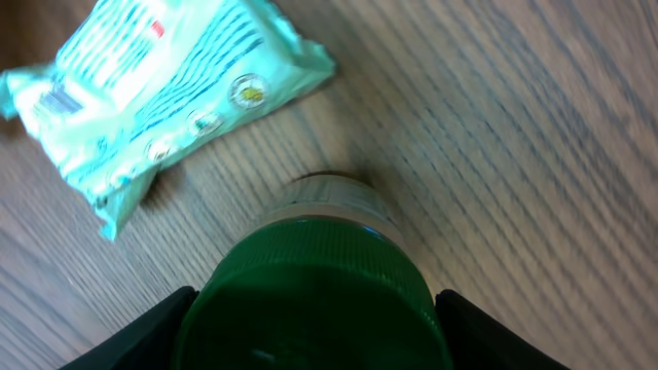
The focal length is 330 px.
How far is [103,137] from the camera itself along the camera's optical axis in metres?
0.13

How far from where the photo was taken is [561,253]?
15.2 centimetres

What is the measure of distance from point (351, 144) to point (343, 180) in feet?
0.06

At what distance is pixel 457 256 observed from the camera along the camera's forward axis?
6.11 inches

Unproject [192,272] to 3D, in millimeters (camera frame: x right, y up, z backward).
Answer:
(-67, -45, -167)

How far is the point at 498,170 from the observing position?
0.14 meters

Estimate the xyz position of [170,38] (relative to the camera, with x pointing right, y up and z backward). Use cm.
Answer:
(-5.5, 5.1, -11.7)

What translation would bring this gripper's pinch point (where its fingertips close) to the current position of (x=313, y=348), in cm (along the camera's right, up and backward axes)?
(-0.3, -0.2, 2.2)

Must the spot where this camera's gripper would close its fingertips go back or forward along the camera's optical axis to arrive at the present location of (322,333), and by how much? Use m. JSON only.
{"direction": "back", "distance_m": 0.022}

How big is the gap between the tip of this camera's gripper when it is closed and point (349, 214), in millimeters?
27

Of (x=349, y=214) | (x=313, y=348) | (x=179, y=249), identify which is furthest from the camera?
(x=179, y=249)

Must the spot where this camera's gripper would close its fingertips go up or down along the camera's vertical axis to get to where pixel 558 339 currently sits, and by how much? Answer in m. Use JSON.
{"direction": "down", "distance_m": 0.041}

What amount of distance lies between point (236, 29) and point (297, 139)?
5.4 centimetres

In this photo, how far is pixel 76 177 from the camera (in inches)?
5.10

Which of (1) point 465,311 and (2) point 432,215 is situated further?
(2) point 432,215

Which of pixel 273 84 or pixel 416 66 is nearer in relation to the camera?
pixel 273 84

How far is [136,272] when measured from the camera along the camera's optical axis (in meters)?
0.17

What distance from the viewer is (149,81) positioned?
0.13 m

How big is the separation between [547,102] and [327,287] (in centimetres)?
12.7

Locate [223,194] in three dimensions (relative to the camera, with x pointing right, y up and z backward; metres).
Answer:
(-0.048, -0.005, -0.157)

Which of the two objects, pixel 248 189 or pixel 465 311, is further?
pixel 248 189

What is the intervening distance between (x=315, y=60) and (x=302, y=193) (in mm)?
48

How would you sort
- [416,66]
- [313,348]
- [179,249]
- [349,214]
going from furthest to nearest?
1. [179,249]
2. [416,66]
3. [349,214]
4. [313,348]

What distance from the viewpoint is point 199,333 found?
0.240 ft

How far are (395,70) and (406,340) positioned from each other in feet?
0.35

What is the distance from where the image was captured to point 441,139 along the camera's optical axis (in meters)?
0.14

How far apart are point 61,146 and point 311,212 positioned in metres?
0.11
